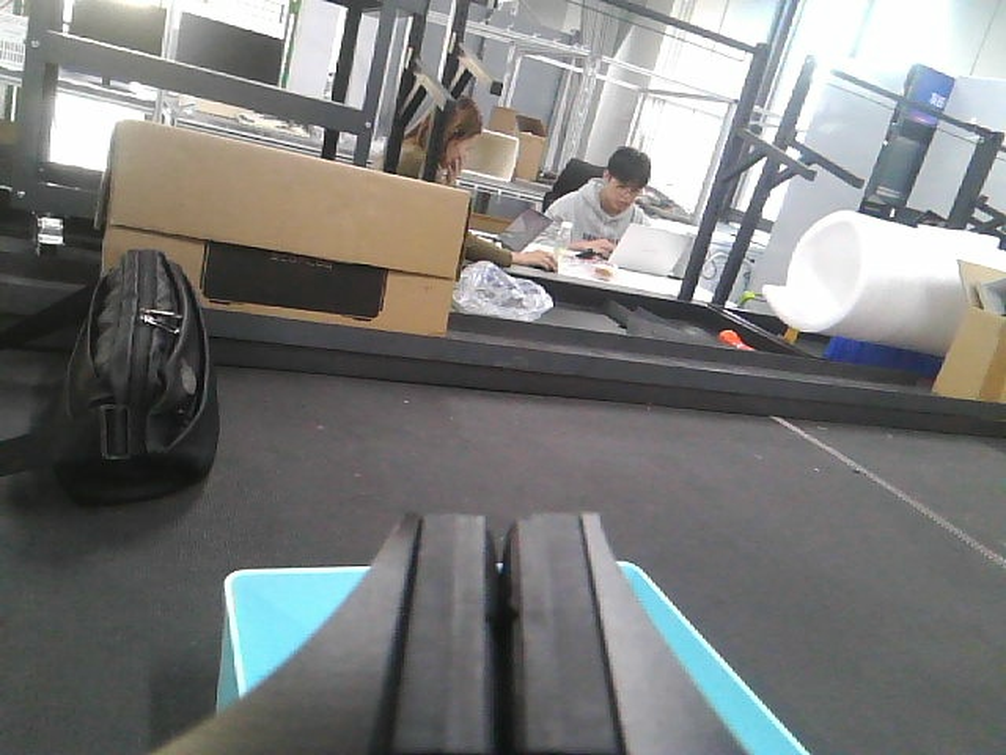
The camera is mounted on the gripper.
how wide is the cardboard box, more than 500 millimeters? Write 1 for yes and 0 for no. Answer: 0
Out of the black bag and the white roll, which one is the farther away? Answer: the white roll
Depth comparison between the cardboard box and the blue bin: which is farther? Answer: the cardboard box
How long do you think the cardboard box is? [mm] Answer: 443 millimeters
